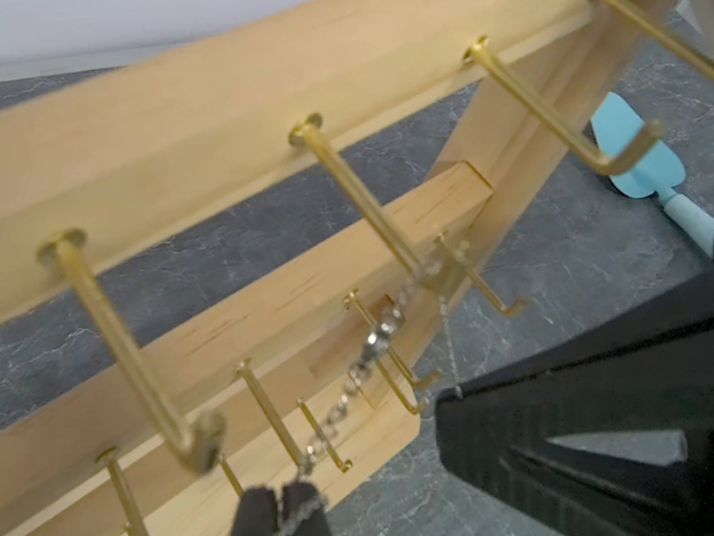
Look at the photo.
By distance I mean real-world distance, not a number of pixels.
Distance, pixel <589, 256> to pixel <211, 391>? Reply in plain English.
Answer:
The straight-line distance between pixel <589, 256> and pixel <211, 391> is 36.0 centimetres.
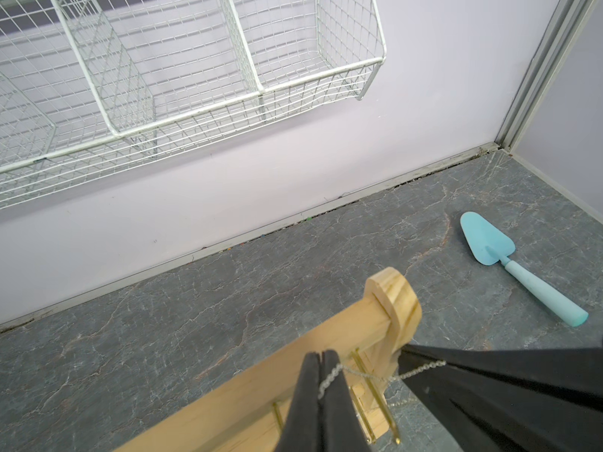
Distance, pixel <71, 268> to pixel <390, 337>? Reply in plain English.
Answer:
The straight-line distance between pixel <71, 268> and pixel <390, 337> is 57.3 centimetres.
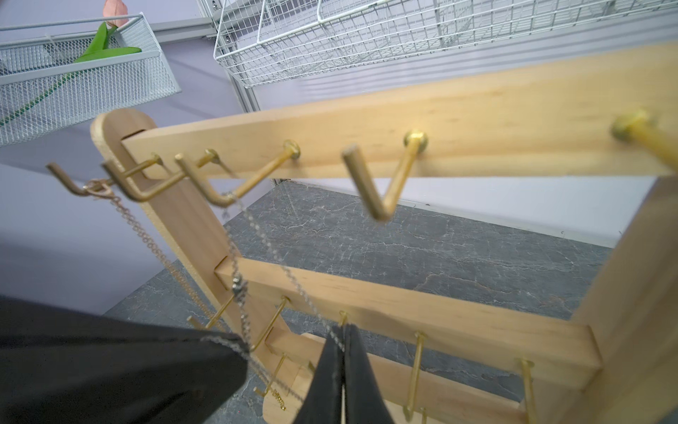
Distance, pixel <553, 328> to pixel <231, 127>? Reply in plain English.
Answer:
The straight-line distance between pixel <553, 328> and pixel <231, 127> is 14.1 centimetres.
